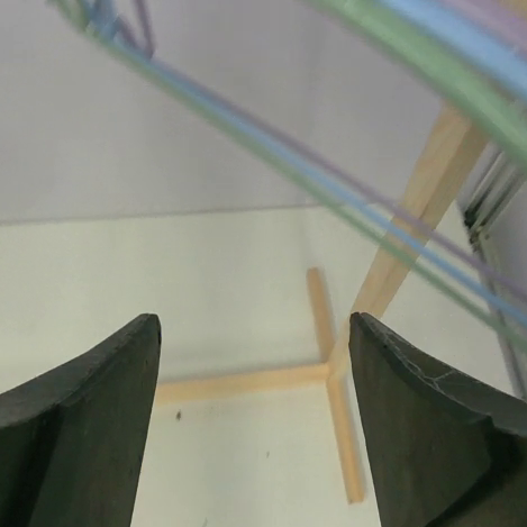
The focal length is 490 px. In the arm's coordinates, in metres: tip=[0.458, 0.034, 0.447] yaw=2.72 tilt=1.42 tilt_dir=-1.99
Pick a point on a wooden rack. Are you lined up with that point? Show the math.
Wooden rack: pixel (234, 385)
Where the gripper would land if it went straight down: (258, 485)
Gap right in the picture: about -0.028 m
Gap up in the picture: about 0.104 m
Picture right, in the arm's axes = (cos(yaw), sin(yaw)) = (cos(2.72), sin(2.72)) = (-0.912, 0.409)
Picture up, in the arm's axes = (-sin(yaw), cos(yaw)) = (-0.409, -0.912)
Move = gap right * picture right + gap up * picture up = -0.028 * (-0.912, 0.409) + 0.104 * (-0.409, -0.912) = (-0.017, -0.106) m
Target = tip + move = (0.458, 0.034) + (-0.017, -0.106) = (0.441, -0.072) m
Distance to move = sqrt((-0.017)^2 + (-0.106)^2) = 0.107 m
Lined up (within 0.02 m)? 0.107 >= 0.02, so no
